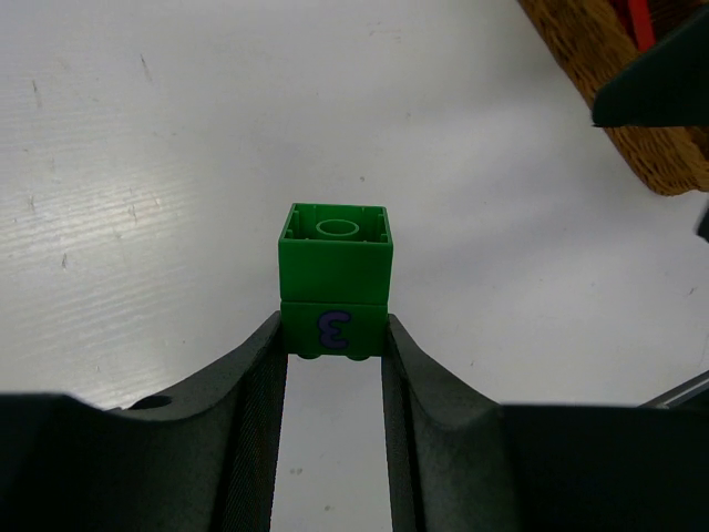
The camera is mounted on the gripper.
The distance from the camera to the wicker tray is 35.3 cm.
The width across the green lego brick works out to 3.1 cm.
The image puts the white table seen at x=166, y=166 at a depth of 28.1 cm.
